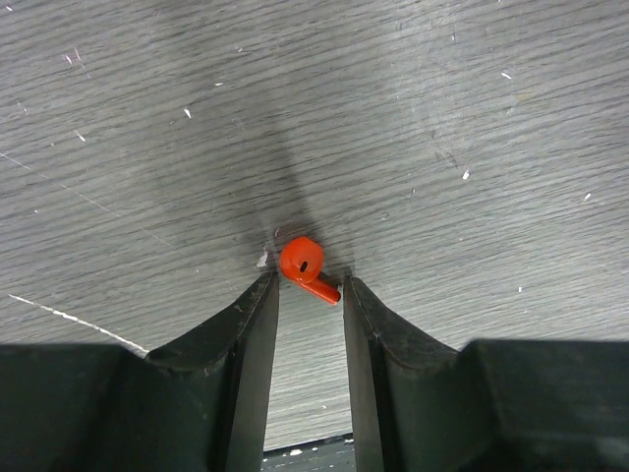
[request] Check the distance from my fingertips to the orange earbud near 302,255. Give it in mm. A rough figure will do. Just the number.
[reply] 16
